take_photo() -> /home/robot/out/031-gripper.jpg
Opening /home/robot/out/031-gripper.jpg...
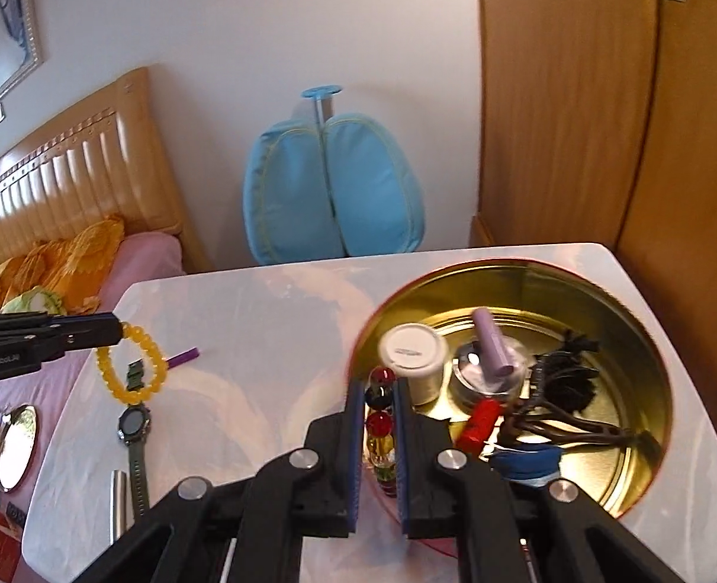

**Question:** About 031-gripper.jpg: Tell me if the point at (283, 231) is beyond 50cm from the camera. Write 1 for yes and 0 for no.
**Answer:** 1

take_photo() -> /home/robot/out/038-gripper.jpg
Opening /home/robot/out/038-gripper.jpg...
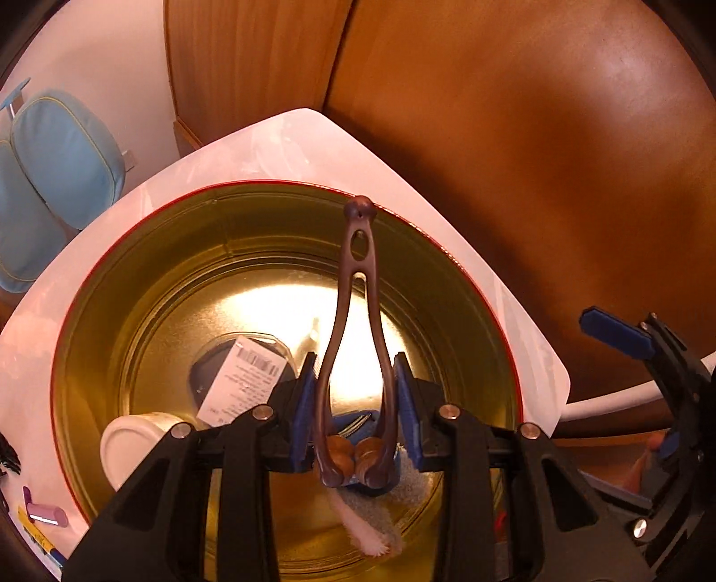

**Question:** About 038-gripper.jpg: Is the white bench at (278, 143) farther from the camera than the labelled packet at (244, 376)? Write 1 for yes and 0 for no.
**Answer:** 1

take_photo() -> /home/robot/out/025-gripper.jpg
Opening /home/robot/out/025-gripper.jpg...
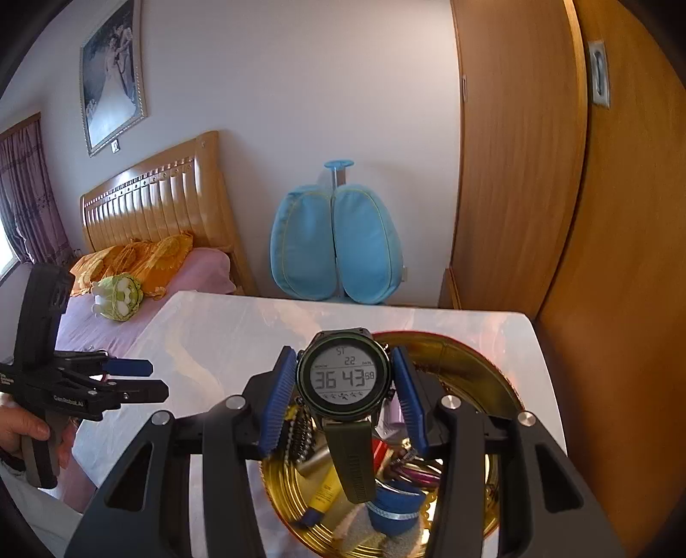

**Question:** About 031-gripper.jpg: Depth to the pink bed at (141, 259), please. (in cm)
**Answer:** About 101.7cm

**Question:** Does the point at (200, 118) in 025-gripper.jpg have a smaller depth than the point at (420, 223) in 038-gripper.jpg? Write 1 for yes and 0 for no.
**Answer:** 0

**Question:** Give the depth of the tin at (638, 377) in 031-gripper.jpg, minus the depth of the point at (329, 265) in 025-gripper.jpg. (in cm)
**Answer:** -62.7cm

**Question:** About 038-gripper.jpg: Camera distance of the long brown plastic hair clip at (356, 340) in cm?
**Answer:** About 20.2cm

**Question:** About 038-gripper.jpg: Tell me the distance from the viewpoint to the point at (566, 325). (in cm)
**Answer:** About 27.0cm

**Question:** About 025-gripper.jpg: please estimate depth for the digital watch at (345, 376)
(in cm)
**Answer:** About 11.3cm

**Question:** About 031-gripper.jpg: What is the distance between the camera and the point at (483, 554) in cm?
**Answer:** About 4.4cm

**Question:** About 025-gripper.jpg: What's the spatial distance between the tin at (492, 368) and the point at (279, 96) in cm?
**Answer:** About 114.4cm

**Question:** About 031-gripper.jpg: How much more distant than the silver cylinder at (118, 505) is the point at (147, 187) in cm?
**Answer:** About 81.0cm

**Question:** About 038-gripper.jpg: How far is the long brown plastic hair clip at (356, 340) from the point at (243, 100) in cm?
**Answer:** About 48.7cm

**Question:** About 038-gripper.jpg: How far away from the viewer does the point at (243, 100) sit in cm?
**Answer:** About 39.0cm

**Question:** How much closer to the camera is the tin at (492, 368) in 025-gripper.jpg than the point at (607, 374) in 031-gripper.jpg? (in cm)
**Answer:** 4.9cm

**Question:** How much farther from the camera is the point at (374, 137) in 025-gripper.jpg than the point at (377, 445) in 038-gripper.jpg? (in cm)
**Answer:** 81.4cm

